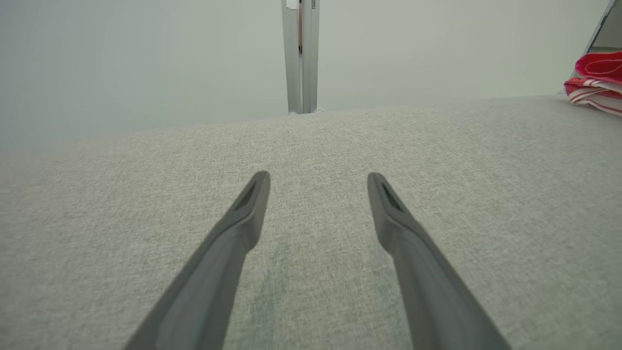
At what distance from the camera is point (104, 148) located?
224 millimetres

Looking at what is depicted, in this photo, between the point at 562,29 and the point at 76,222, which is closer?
the point at 76,222

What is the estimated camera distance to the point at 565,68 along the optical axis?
76.9cm

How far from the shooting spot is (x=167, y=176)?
0.580 ft

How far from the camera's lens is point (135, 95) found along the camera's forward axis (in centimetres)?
49.3

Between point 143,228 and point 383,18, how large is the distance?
0.613m

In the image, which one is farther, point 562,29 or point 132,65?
point 562,29

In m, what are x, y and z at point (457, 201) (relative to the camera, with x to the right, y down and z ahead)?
(0.096, 0.023, 0.153)

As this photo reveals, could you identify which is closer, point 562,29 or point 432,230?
point 432,230

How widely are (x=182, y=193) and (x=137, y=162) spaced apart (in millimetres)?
72

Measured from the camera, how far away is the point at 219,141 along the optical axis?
226 millimetres

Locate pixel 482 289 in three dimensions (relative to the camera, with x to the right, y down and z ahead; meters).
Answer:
(0.080, 0.057, 0.107)

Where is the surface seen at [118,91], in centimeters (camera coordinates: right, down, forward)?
(-40.2, -15.9, 48.0)

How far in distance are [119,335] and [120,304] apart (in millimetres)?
14

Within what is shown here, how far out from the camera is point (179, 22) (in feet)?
1.459

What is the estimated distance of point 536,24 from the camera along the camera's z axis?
64.4cm

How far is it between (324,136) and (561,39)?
982mm

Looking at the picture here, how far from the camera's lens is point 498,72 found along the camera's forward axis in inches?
27.75

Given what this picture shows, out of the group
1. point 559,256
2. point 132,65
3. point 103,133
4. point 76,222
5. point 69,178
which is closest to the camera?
point 559,256

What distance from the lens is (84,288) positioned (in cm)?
10.7

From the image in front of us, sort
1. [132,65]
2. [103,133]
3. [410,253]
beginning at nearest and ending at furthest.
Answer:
[410,253], [132,65], [103,133]

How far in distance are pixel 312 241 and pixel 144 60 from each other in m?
0.539

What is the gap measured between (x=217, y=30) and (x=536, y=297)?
0.577 meters
